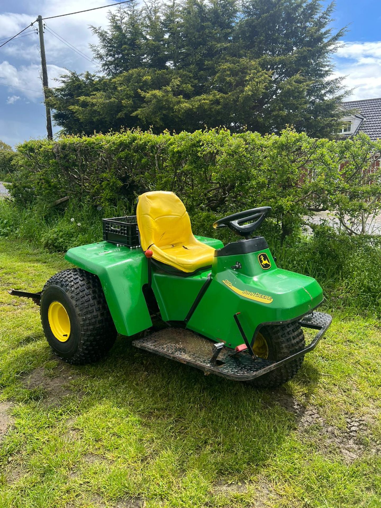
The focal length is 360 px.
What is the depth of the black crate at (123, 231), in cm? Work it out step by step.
Edges: (102, 231), (138, 231)
Physical size ≈ 32.6 cm
Apparent size = 138 - 102 = 36 px
Distance = focal length · physical size / apparent size = 360 · 32.6 / 36 = 326.0 cm
